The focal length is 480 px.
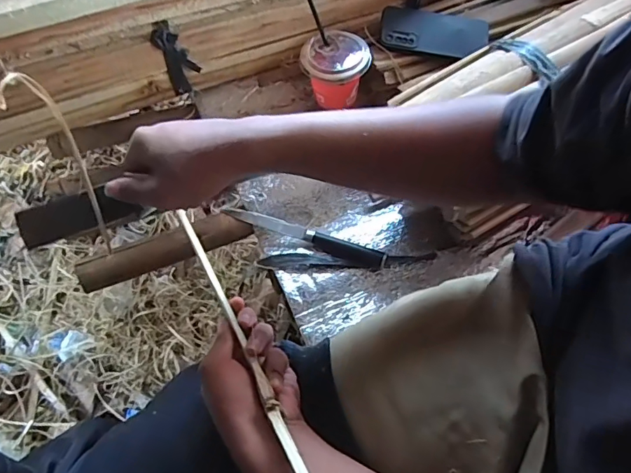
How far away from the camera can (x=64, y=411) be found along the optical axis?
974mm

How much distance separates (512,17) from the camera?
73.5 cm

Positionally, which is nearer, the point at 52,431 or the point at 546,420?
the point at 546,420

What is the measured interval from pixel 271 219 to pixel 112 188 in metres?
0.265

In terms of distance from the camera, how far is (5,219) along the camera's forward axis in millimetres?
1141

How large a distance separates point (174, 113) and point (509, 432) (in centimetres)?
61.2

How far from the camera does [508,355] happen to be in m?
0.374

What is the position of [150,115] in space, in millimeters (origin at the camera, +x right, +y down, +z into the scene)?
(-251, -185, 723)

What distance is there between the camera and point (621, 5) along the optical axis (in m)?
0.624

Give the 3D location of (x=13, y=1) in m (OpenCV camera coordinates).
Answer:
(-0.343, -0.267, 0.535)

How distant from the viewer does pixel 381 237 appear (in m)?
0.634

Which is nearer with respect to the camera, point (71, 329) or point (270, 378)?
point (270, 378)

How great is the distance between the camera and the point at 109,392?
999mm

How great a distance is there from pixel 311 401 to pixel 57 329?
2.779ft

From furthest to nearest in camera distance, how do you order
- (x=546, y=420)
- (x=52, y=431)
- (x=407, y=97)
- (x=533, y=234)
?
(x=52, y=431)
(x=533, y=234)
(x=407, y=97)
(x=546, y=420)

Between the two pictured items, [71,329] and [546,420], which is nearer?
[546,420]

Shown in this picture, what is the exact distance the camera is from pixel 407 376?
1.271 ft

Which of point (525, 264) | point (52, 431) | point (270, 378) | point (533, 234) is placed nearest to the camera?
point (270, 378)

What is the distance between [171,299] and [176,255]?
1.599 feet

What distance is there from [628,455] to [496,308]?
16.0cm

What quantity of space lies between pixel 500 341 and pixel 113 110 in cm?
58.8

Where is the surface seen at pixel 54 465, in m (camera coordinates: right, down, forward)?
(-0.292, 0.256, 0.527)

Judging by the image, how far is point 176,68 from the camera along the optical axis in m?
0.672
